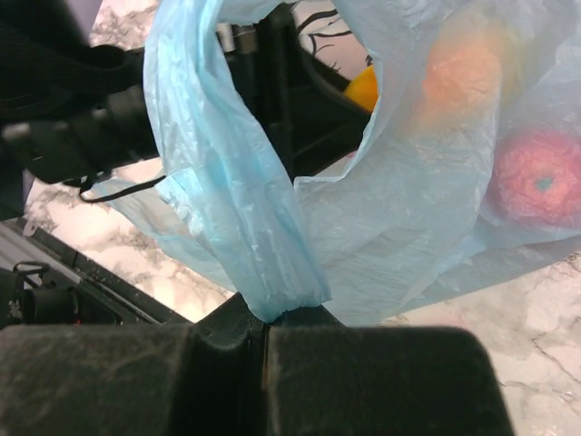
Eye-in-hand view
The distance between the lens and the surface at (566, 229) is 246 millimeters.
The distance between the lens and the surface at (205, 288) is 401 millimeters.
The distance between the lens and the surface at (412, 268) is 272 millimeters.
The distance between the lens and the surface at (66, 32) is 129 millimeters.
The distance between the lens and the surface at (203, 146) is 93 millimeters.
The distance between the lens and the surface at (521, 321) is 264 millimeters.
